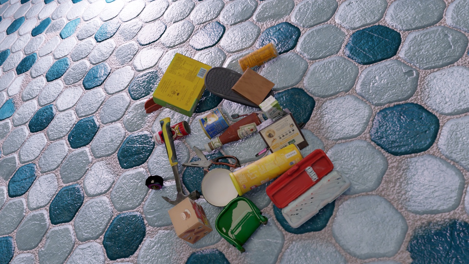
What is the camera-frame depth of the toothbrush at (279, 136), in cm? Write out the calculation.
Edge pixels: (284, 115), (301, 149)
Physical size parallel to the image plane ~ 12.1 cm
Size in the image = sqrt((301 - 284)**2 + (149 - 115)**2) = 38 px
Focal length ~ 340 px
Depth = focal length * physical size / size in the image = 340 * 12.1 / 38 = 108.3 cm
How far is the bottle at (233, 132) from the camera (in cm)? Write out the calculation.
Edge pixels: (205, 149), (259, 119)
Physical size parallel to the image plane ~ 20.8 cm
Size in the image = sqrt((259 - 205)**2 + (149 - 119)**2) = 62 px
Depth = focal length * physical size / size in the image = 340 * 20.8 / 62 = 114.1 cm
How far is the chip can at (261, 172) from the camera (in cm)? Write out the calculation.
Edge pixels: (234, 185), (300, 151)
Physical size parallel to the image plane ~ 21.6 cm
Size in the image = sqrt((300 - 234)**2 + (185 - 151)**2) = 74 px
Depth = focal length * physical size / size in the image = 340 * 21.6 / 74 = 99.2 cm
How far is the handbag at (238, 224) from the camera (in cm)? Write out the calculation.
Edge pixels: (255, 204), (226, 240)
Physical size parallel to the image plane ~ 13.2 cm
Size in the image = sqrt((255 - 226)**2 + (240 - 204)**2) = 46 px
Depth = focal length * physical size / size in the image = 340 * 13.2 / 46 = 97.6 cm
